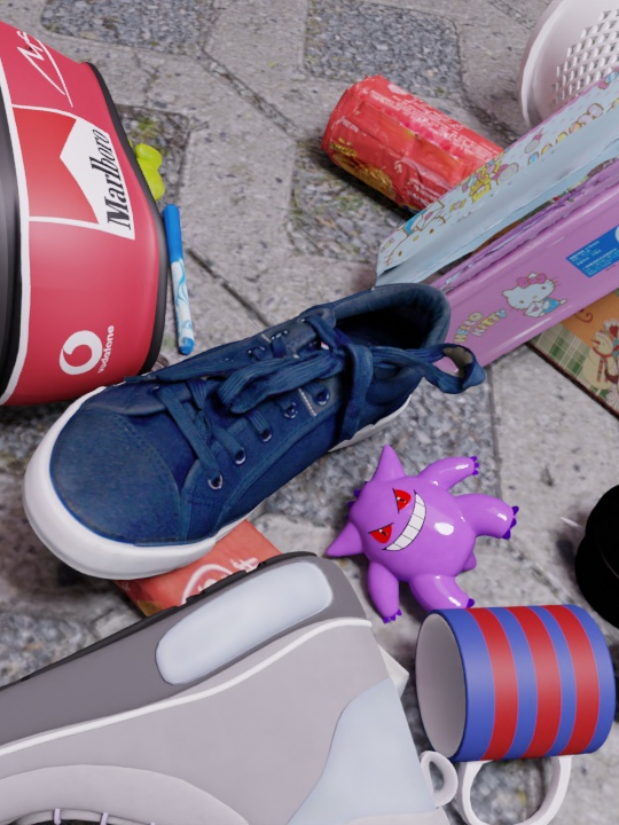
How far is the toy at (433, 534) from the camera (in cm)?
59.7
